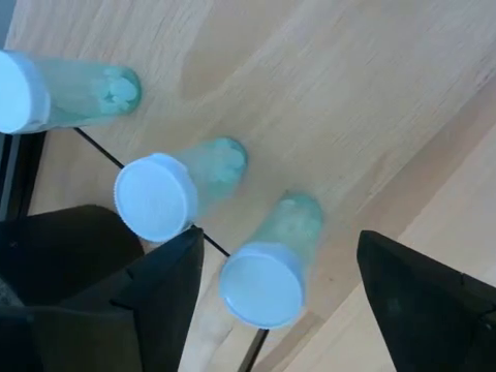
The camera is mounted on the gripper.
the medicine bottles @ 265,271 L-R distance from jaws (millimetres): left: 6
